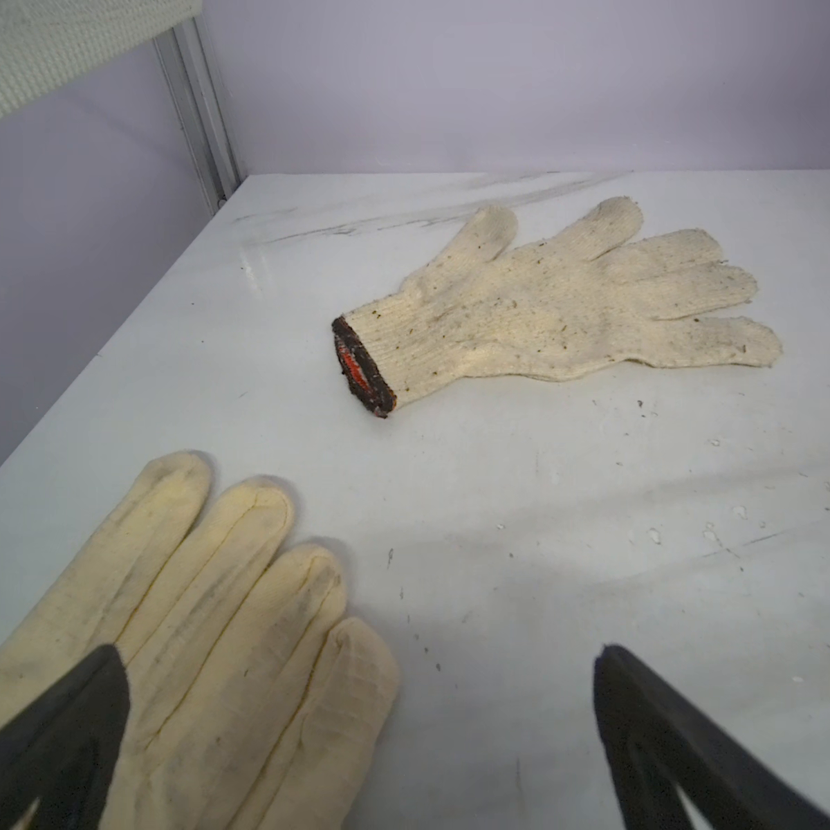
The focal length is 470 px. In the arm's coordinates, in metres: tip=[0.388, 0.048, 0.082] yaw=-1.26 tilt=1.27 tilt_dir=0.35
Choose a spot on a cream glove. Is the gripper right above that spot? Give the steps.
Cream glove: at (180, 646)
Spot straight below the gripper: (392, 751)
Gap right in the picture ≈ -0.071 m
Gap up in the picture ≈ 0.028 m
Picture right, in the arm's axes = (cos(yaw), sin(yaw)) = (cos(-1.26), sin(-1.26)) = (0.306, -0.952)
Picture up, in the arm's axes = (-sin(yaw), cos(yaw)) = (0.952, 0.306)
Move = gap right * picture right + gap up * picture up = -0.071 * (0.306, -0.952) + 0.028 * (0.952, 0.306) = (0.005, 0.076) m
Target = tip + move = (0.388, 0.048) + (0.005, 0.076) = (0.393, 0.124) m
Distance to move = sqrt(0.005^2 + 0.076^2) = 0.076 m
Lined up (within 0.02 m)? 0.076 >= 0.02, so no
